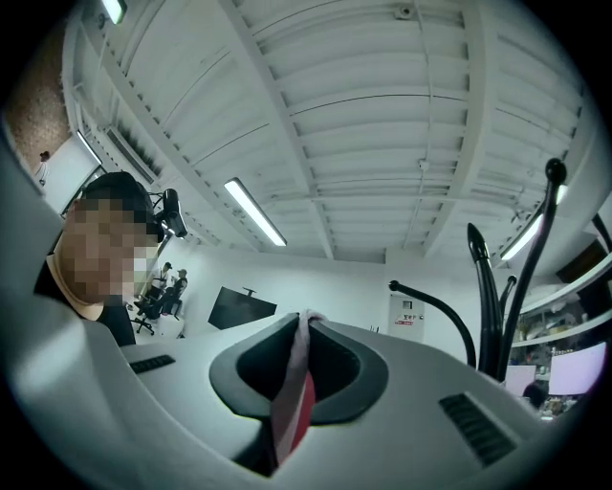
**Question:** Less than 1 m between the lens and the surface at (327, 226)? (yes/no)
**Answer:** No.

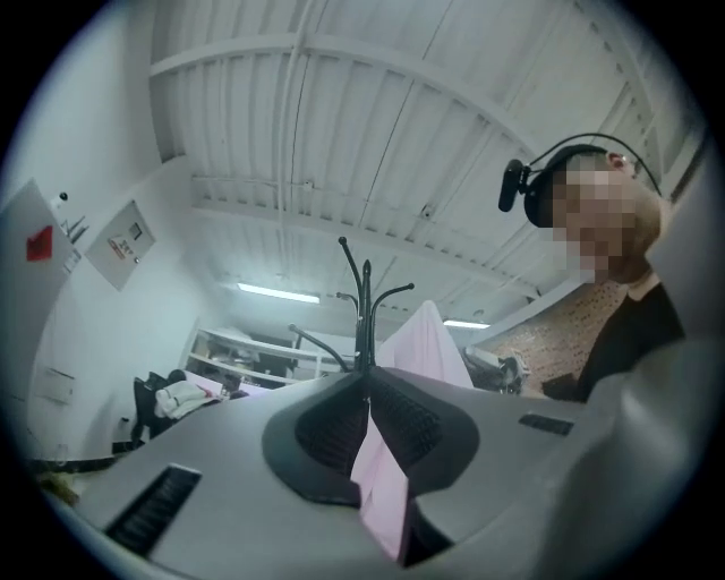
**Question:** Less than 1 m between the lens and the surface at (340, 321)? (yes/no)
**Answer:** No.

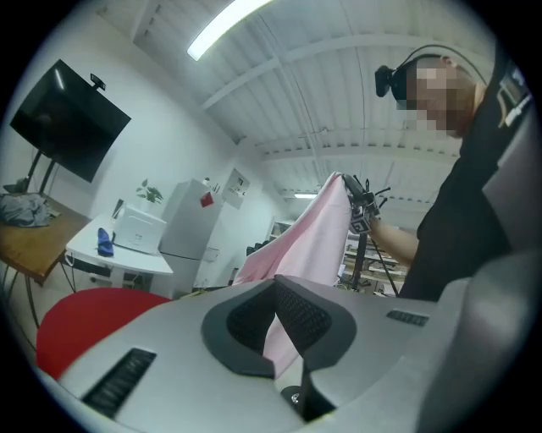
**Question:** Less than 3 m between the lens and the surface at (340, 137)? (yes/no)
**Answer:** Yes.

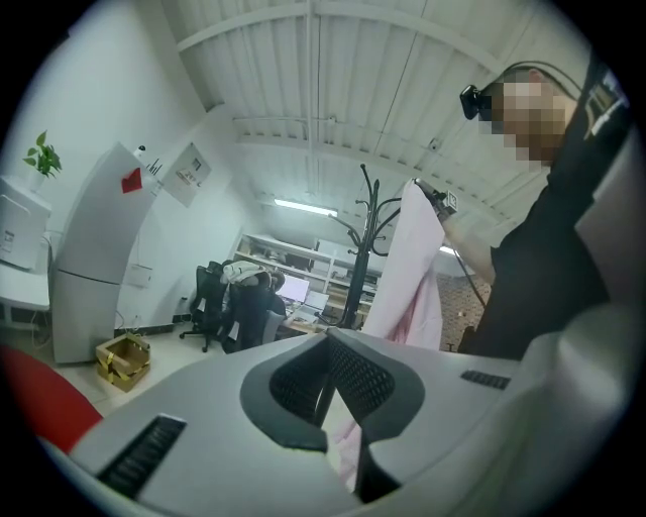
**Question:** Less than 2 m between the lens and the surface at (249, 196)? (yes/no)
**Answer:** No.

